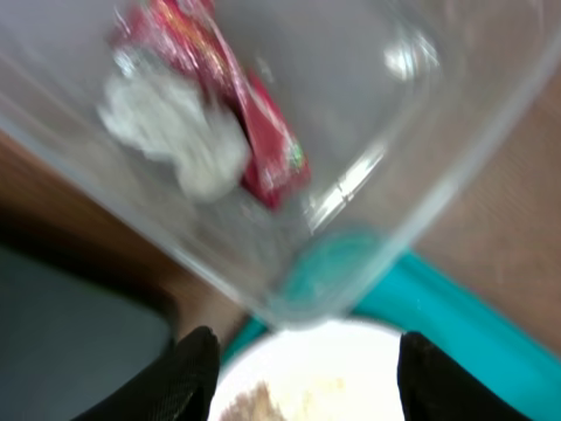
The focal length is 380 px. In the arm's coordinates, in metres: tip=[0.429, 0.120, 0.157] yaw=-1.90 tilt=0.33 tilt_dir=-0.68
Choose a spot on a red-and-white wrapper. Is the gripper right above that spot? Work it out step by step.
Red-and-white wrapper: at (189, 50)
Spot straight below the gripper: (279, 228)
Error right in the picture ≈ -0.047 m
Error up in the picture ≈ 0.099 m
Picture right, in the arm's axes = (cos(yaw), sin(yaw)) = (cos(-1.90), sin(-1.90)) = (-0.323, -0.946)
Picture up, in the arm's axes = (-sin(yaw), cos(yaw)) = (0.946, -0.323)
Move = error right · picture right + error up · picture up = -0.047 · (-0.323, -0.946) + 0.099 · (0.946, -0.323) = (0.109, 0.012) m
Target = tip + move = (0.429, 0.120) + (0.109, 0.012) = (0.538, 0.132) m
Length of the move = √(0.109² + 0.012²) = 0.110 m
Lined up (within 0.02 m)? 0.110 ≥ 0.02, so no
